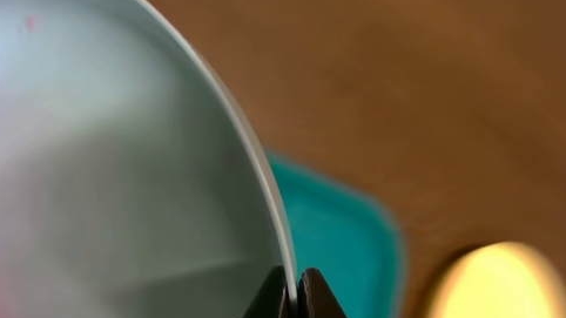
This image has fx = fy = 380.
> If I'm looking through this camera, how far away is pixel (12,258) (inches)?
about 4.8 inches
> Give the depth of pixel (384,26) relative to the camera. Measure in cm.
about 31.9 centimetres
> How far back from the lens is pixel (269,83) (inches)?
about 10.4 inches
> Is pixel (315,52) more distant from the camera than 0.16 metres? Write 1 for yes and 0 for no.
1
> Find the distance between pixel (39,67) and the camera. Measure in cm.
about 11.1 centimetres
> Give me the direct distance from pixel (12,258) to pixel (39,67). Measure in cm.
about 6.1 centimetres
